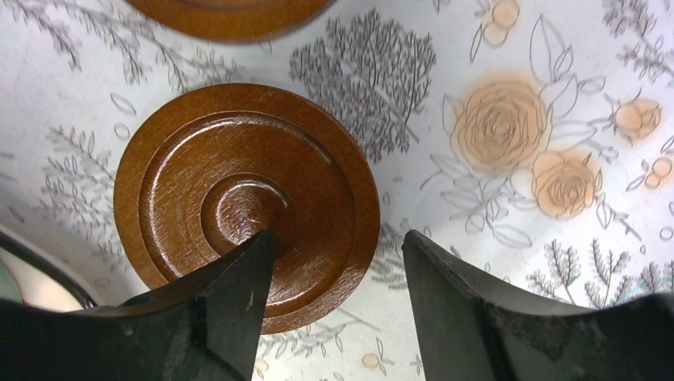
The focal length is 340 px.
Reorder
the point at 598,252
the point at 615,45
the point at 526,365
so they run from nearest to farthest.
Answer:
the point at 526,365 < the point at 615,45 < the point at 598,252

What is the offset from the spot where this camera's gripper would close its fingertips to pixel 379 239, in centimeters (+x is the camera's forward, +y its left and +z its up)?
(0.7, -1.9, -0.2)

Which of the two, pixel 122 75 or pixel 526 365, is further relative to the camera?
pixel 122 75

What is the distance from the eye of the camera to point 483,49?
0.443 ft

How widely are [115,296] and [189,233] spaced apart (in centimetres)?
5.2

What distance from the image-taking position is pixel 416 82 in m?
0.14

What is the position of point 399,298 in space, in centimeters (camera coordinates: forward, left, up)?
(16.4, -2.8, -5.0)

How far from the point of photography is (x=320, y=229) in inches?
5.93

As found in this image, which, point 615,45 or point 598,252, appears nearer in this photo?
point 615,45

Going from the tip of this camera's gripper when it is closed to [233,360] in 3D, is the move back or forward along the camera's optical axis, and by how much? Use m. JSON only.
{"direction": "back", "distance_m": 0.058}

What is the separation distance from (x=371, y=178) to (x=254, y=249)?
2.23 inches

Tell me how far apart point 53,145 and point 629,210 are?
0.832 ft

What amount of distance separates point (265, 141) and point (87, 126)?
7.5cm

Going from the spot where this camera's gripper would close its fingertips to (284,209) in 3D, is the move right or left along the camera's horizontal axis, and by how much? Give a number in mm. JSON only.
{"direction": "left", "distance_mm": 24}

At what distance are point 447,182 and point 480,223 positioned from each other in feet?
0.08

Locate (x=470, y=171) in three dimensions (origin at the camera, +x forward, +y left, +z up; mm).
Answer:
(148, -56, 10)

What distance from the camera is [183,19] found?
0.12 meters

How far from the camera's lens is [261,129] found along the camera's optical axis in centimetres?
14.0

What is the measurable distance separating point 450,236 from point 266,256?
82 mm

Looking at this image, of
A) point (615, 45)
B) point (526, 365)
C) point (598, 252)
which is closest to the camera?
point (526, 365)

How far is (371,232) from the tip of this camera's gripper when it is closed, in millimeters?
15

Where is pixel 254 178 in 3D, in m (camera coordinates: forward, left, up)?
(0.146, 0.036, 0.007)

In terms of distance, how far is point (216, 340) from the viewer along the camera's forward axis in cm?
7.9

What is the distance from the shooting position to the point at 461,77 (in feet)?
0.45

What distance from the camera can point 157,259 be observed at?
0.15 metres

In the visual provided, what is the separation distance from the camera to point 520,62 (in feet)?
0.45
